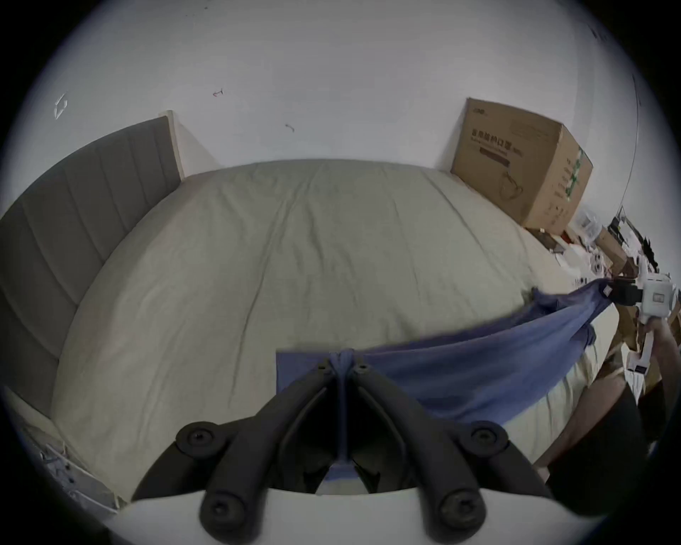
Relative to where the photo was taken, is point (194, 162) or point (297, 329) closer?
point (297, 329)

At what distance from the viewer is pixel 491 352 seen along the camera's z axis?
20.0cm

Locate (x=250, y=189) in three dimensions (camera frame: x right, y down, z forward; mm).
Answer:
(-290, -271, 576)

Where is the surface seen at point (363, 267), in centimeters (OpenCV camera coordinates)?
(3.9, -1.0, 34.4)

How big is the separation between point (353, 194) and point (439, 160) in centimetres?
79.7

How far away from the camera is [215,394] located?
0.586 feet

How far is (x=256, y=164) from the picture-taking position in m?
0.806

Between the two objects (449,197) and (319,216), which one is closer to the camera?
(319,216)

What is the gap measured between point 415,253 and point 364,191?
305 mm

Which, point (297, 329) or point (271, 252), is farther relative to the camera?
point (271, 252)

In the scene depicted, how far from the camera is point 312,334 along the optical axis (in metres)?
0.249

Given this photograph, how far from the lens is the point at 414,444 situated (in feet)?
0.141

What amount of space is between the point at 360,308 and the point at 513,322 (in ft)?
0.932

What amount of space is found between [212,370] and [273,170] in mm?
771

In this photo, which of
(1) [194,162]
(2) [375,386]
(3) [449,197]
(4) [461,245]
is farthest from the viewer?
(1) [194,162]

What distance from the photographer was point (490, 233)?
1.616 feet

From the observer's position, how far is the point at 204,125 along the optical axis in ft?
2.071

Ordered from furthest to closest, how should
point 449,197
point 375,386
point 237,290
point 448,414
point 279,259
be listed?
point 449,197
point 279,259
point 237,290
point 448,414
point 375,386

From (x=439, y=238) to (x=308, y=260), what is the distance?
30.6cm

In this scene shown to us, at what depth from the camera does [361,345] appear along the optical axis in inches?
9.53

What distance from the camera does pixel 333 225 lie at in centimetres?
43.4

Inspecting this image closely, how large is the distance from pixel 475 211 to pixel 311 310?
66.7 centimetres

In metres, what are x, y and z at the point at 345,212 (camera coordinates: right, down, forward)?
(0.012, -0.150, 0.481)
